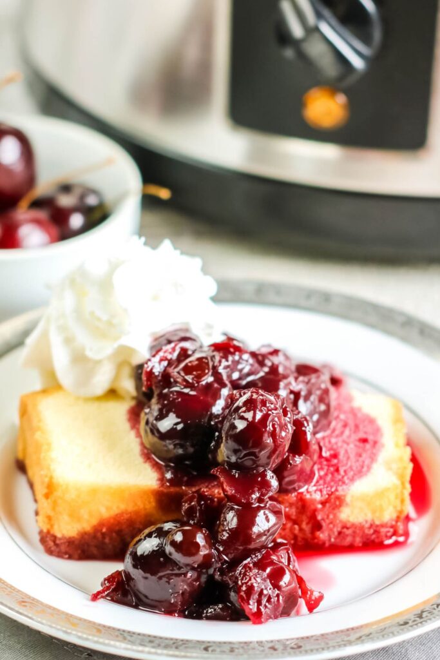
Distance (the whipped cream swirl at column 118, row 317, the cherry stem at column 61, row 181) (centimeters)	11
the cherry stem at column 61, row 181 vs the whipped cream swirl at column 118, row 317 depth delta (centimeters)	10
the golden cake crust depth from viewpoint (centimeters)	36
